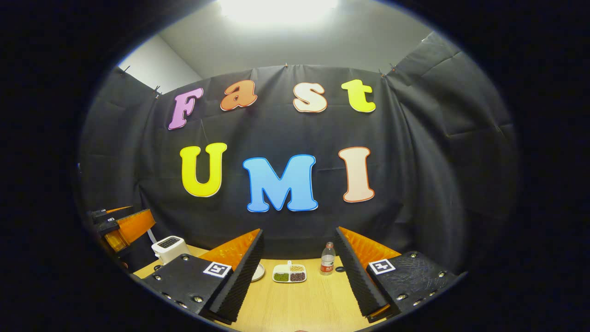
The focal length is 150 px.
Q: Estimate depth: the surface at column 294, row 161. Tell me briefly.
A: Maybe 700 mm.
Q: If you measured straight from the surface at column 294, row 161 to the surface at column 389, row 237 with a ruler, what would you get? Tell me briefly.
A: Roughly 771 mm.
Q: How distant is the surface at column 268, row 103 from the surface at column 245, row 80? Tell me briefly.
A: Around 277 mm, point to point.
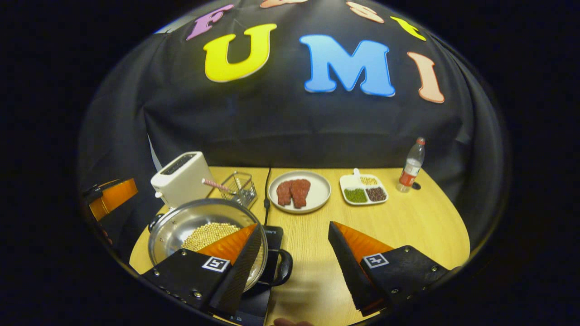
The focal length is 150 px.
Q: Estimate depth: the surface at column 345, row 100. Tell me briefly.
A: Maybe 442 mm.
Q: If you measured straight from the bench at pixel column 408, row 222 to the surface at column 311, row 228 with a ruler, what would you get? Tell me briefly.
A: Roughly 318 mm.
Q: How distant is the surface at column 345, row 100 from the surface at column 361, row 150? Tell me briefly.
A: Around 236 mm, point to point.
